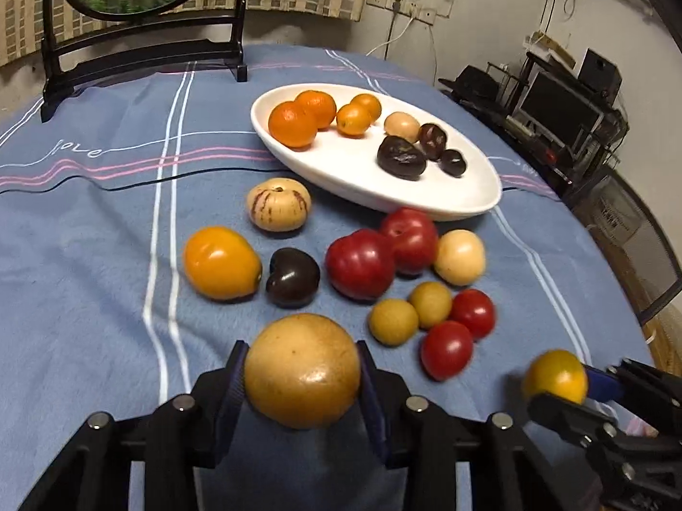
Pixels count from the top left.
**Hey, how wide's the round tan fruit?
a: 1.2cm
b: 4.2cm
c: 2.7cm
d: 1.8cm**
b

**What's the 3D distance the round tan fruit near (302, 371) to the smooth white oval plate near (468, 198)?
a: 95.0cm
b: 48.0cm
c: 24.3cm
d: 12.3cm**
c

**From the camera, how far is the blue cloth?
a: 3.5cm
b: 14.2cm
c: 8.9cm
d: 5.6cm**
b

**depth from camera for the round tan fruit
a: 9.5cm
b: 15.2cm**
a

